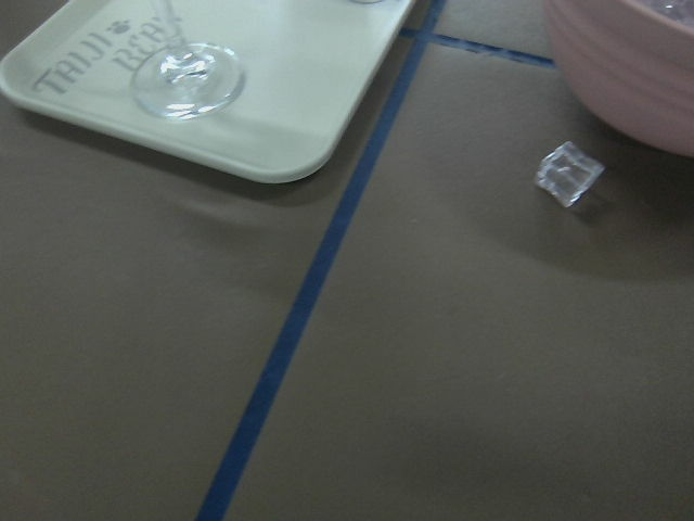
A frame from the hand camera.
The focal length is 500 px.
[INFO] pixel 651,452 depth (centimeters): 21.5
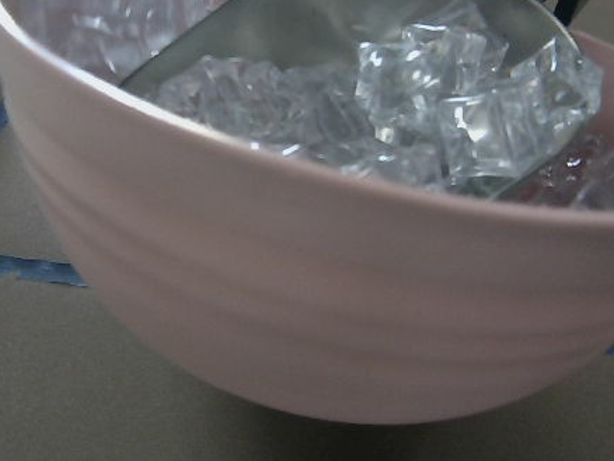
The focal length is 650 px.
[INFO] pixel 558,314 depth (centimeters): 12.0
